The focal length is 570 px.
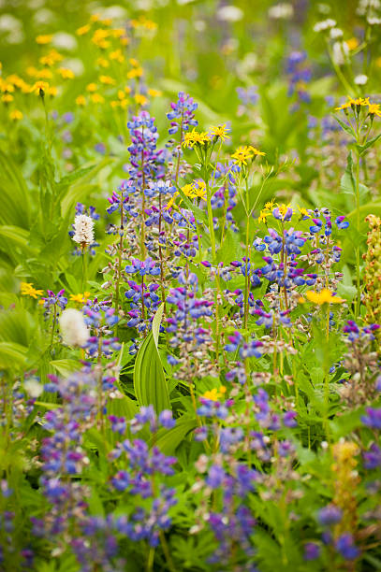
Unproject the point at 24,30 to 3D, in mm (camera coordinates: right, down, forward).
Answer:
(-2588, -4000, 8859)

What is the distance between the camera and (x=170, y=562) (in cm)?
147

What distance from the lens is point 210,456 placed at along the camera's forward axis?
5.57ft

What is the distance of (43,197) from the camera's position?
8.88 ft

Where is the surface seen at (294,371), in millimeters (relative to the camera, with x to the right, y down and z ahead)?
(351, 289, 1916)

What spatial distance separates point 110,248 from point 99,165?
46.3 inches

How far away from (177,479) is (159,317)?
0.66 metres

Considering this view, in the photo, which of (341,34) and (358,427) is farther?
(341,34)

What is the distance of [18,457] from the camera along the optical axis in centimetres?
169

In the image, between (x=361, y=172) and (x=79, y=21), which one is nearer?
(x=361, y=172)

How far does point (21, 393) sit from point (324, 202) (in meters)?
1.49

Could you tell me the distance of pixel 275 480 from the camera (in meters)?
1.45

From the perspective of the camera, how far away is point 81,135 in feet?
15.1

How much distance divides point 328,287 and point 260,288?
1.36ft

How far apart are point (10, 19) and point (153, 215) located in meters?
6.18

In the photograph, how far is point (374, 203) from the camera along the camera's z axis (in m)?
2.71

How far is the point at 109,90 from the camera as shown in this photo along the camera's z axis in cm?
479

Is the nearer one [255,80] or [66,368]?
[66,368]

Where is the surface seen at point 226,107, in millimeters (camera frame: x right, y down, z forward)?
(325, -1630, 5184)

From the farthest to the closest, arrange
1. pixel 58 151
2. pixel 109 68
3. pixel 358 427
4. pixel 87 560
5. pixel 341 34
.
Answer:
pixel 109 68 → pixel 58 151 → pixel 341 34 → pixel 358 427 → pixel 87 560

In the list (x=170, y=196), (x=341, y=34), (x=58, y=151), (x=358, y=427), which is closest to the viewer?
(x=358, y=427)

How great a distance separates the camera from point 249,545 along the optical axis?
148 centimetres

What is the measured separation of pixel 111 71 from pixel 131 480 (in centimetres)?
412
